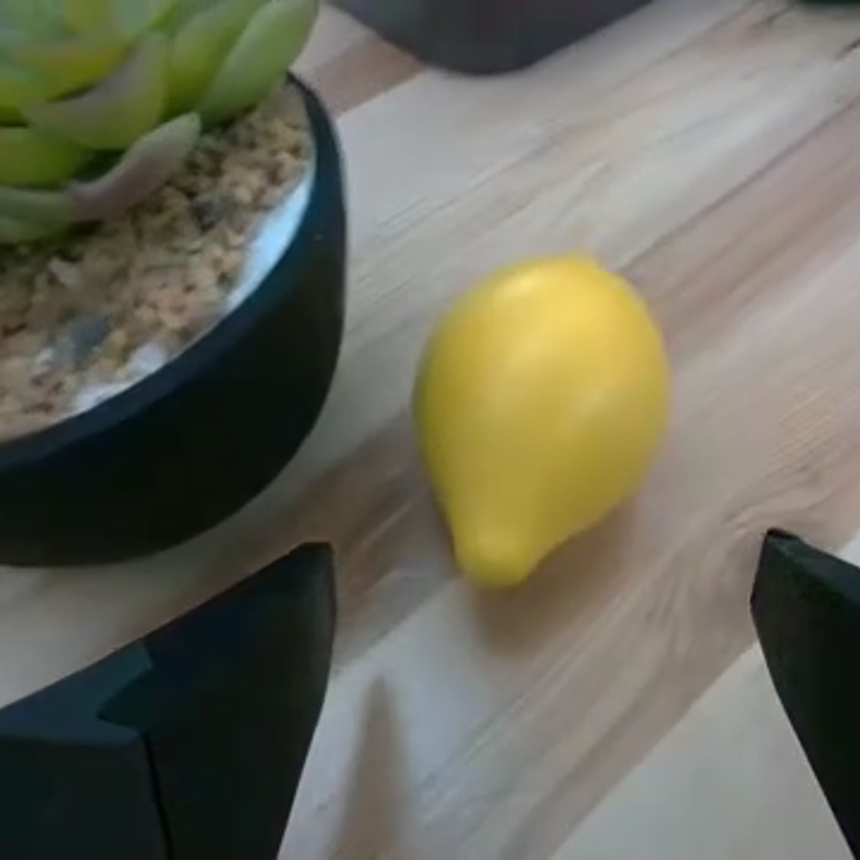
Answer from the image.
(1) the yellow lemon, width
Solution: 4.3 cm
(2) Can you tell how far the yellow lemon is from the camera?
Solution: 11.7 cm
